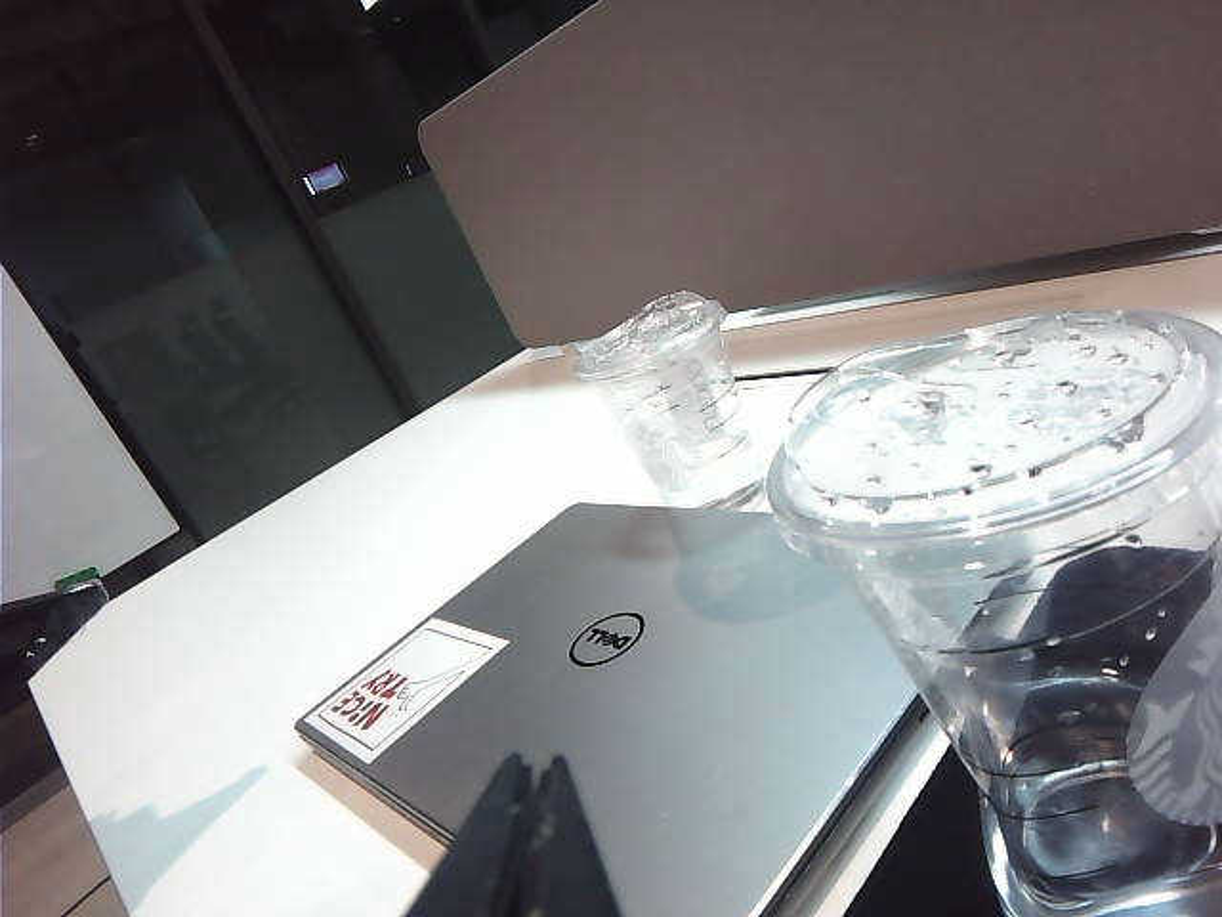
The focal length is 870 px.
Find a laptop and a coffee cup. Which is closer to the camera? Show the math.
Laptop: pixel (726, 671), depth: about 35.8 cm
Coffee cup: pixel (1032, 572), depth: about 15.5 cm
Depths: 15.5 < 35.8
Answer: coffee cup
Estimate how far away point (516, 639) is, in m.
0.47
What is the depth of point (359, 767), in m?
0.42
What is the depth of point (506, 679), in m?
0.43
